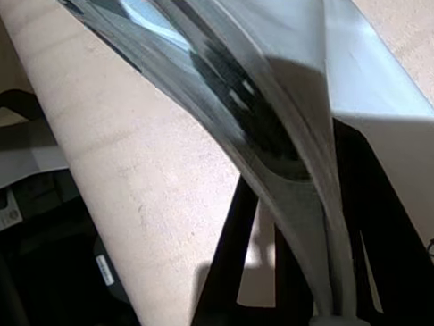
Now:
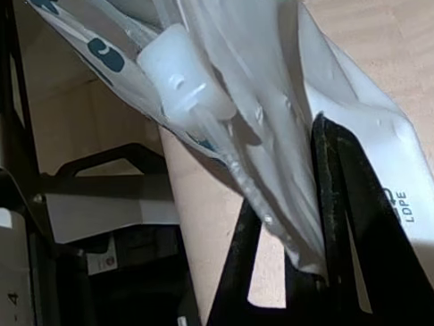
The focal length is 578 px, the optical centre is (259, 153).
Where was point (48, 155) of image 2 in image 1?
out of view
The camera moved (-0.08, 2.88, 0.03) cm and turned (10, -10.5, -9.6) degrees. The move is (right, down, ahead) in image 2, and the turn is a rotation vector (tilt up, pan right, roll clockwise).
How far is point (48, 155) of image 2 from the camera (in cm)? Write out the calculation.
Same point in image 1: out of view, so can't triangulate
Depth by eye ≈ 119.6 cm
